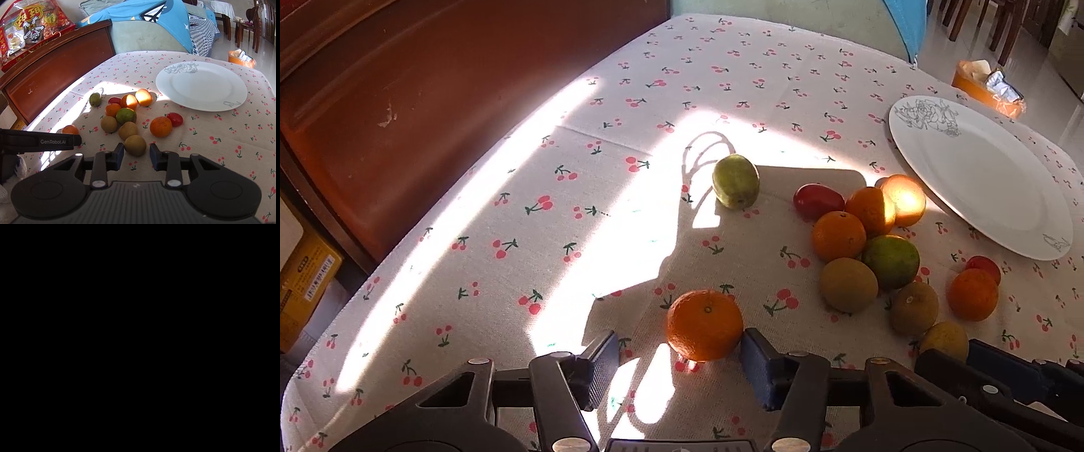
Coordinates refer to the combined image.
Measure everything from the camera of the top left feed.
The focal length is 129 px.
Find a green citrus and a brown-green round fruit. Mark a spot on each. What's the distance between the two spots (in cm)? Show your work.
Green citrus: at (126, 116), depth: about 19.9 cm
Brown-green round fruit: at (135, 145), depth: about 16.2 cm
Difference across the image: about 4.0 cm
Depth difference = 19.9 - 16.2 = 3.7 cm
Total distance = sqrt(difference across the image^2 + depth difference^2) = sqrt(4.0^2 + 3.7^2) = 5.4 cm
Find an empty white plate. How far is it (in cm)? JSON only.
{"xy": [202, 85], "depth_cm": 24.4}
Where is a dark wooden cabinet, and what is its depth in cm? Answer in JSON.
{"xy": [57, 69], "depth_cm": 33.4}
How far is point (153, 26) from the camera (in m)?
0.361
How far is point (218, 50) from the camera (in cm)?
125.3
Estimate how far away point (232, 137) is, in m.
0.150
